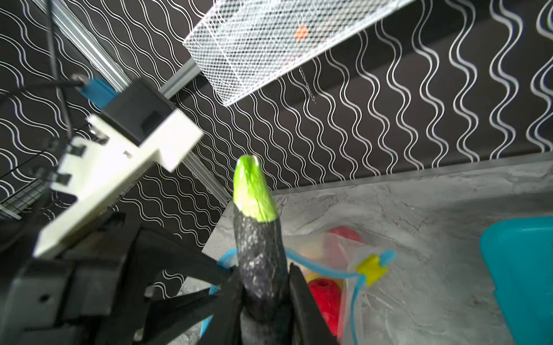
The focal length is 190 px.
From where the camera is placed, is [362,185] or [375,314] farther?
[362,185]

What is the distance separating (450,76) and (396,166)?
185mm

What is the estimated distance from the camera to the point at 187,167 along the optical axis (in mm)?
692

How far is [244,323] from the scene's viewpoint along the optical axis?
6.2 cm

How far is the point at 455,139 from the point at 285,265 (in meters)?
0.454

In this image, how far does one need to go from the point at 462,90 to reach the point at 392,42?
0.448 feet

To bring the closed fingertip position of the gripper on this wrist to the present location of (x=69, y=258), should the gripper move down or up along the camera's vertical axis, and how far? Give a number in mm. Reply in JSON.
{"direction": "up", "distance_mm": 17}

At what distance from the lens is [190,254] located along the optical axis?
12.5cm

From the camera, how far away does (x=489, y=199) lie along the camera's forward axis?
0.295 metres

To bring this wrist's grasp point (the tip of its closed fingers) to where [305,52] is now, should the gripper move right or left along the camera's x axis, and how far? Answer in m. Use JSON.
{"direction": "right", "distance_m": 0.047}

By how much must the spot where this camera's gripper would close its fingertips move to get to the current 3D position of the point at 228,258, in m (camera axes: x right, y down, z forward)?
(-0.027, 0.013, 0.048)

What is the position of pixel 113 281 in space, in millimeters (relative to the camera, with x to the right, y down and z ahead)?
(-61, 42, 76)

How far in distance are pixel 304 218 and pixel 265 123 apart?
244 mm

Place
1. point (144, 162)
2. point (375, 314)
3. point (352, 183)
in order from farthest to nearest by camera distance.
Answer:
1. point (352, 183)
2. point (375, 314)
3. point (144, 162)

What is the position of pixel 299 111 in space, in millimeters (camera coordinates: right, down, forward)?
(75, -121, 448)

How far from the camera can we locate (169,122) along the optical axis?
113 millimetres

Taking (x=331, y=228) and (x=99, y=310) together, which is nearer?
(x=99, y=310)

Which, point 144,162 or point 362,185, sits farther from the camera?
point 362,185

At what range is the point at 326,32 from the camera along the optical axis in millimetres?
211

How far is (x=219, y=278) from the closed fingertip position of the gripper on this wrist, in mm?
55

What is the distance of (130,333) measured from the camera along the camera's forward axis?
10.0cm

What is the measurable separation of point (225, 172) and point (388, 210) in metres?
0.506

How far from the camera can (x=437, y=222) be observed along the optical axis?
31.1 centimetres

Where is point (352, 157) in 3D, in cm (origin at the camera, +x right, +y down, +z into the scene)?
(20.6, -2.2, 46.6)

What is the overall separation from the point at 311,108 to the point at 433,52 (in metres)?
0.212

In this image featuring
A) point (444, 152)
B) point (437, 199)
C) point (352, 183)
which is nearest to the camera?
point (437, 199)

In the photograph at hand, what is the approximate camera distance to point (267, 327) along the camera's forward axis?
0.210ft
